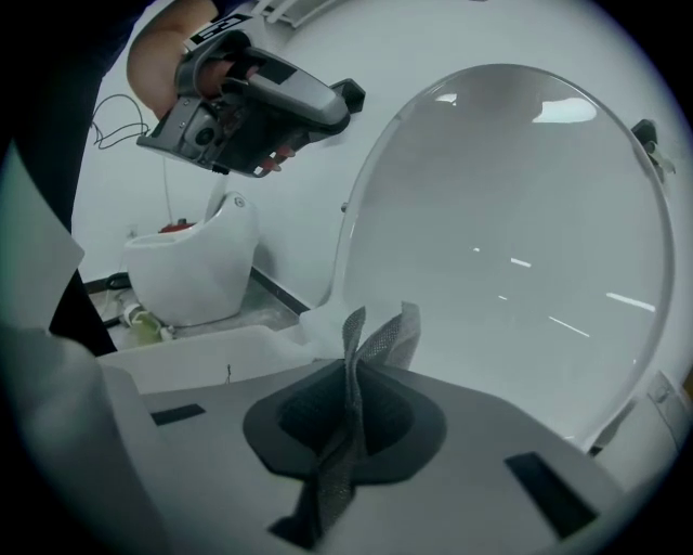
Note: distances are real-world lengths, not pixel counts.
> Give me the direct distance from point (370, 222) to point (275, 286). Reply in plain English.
The real-world distance between point (370, 222) and point (275, 286) is approximately 977 mm.
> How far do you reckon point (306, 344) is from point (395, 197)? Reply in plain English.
Measured in 3D, the distance from point (306, 344) to point (395, 197) is 182 mm.
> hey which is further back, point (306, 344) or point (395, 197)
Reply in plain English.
Ranking point (306, 344) and point (395, 197) by depth, the farther comes out as point (395, 197).
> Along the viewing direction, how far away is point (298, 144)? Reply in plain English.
Looking through the camera, point (298, 144) is about 126 mm away.
